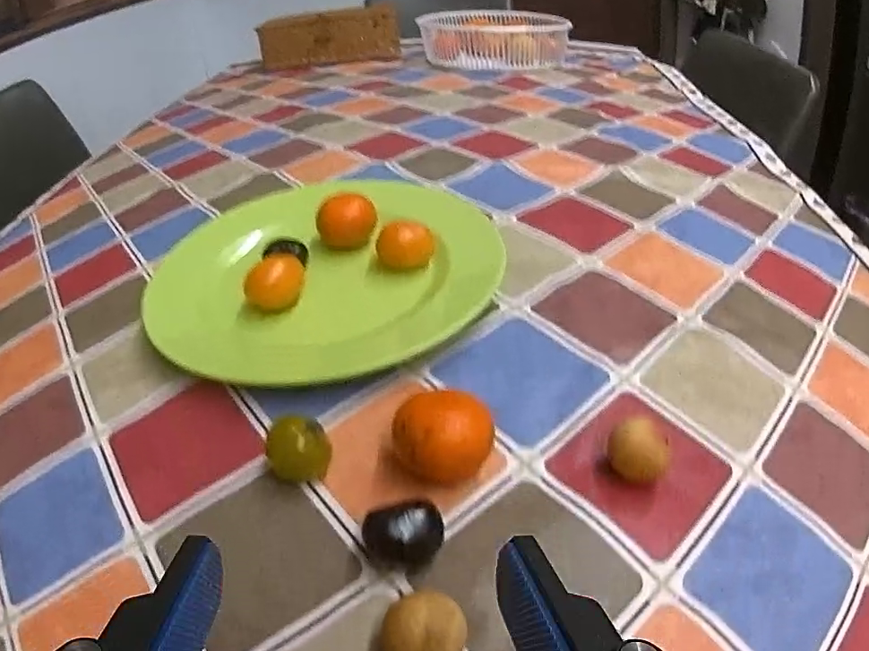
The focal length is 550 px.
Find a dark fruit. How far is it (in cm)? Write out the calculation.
Position in the image: (403, 532)
Edges: (363, 545), (443, 529)
Size in pixels = sqrt((443 - 363)^2 + (545 - 529)^2) = 82 px
True size: about 2.9 cm
Distance = focal length * true size / size in pixels = 550 * 2.9 / 82 = 19.5 cm
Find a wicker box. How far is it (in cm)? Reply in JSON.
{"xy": [339, 35], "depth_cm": 83.3}
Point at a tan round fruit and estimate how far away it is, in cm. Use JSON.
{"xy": [423, 629], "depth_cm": 15.8}
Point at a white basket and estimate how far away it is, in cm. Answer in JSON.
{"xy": [463, 39], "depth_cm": 73.3}
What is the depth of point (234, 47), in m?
1.75
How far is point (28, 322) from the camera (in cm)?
36.8
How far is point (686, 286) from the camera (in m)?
0.30
